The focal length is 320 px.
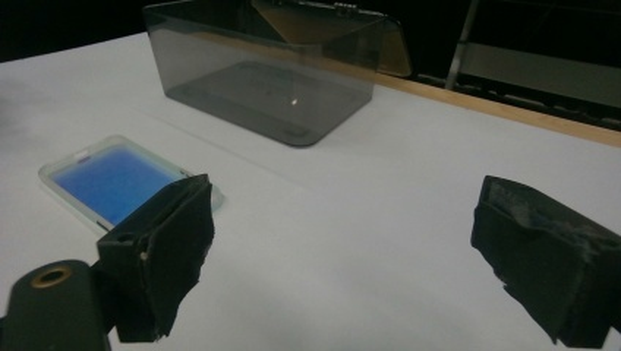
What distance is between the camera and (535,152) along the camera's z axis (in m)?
0.320

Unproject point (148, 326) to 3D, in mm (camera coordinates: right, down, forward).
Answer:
(-33, 31, 64)

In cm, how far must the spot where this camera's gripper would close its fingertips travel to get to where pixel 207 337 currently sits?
11.6

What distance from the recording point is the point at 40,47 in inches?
30.57

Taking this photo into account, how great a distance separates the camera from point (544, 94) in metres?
1.448

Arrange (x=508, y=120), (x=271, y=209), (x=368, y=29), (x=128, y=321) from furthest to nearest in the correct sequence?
1. (x=508, y=120)
2. (x=368, y=29)
3. (x=271, y=209)
4. (x=128, y=321)

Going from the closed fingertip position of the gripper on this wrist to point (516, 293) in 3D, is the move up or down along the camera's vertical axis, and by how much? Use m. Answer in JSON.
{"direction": "down", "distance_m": 0.022}

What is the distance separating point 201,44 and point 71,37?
2.520 ft

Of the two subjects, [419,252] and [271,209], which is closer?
[419,252]

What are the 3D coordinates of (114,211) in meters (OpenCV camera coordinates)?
(-0.146, 0.027, 0.236)

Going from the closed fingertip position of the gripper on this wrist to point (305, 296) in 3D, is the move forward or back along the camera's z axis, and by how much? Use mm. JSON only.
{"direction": "forward", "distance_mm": 76}

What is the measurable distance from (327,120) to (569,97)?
1593 millimetres

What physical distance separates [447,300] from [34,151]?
0.372 meters

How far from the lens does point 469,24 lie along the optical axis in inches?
57.19

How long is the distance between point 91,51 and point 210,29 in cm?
37.0

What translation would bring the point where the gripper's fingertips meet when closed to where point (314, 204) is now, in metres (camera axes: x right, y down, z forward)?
(-0.006, 0.016, 0.138)

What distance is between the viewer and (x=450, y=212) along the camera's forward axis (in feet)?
0.810

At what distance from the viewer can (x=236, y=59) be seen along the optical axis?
29.3cm

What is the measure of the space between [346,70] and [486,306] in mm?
232

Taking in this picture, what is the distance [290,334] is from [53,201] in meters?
0.215

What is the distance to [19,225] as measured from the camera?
0.740 feet

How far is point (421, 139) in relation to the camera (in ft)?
1.090

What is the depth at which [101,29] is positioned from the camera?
2.891ft

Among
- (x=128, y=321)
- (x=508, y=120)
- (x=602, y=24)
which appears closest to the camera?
(x=128, y=321)

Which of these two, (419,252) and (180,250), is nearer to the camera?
(180,250)

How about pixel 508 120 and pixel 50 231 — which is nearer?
pixel 50 231

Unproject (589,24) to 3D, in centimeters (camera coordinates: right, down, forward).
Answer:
(119.5, -64.6, 135.5)
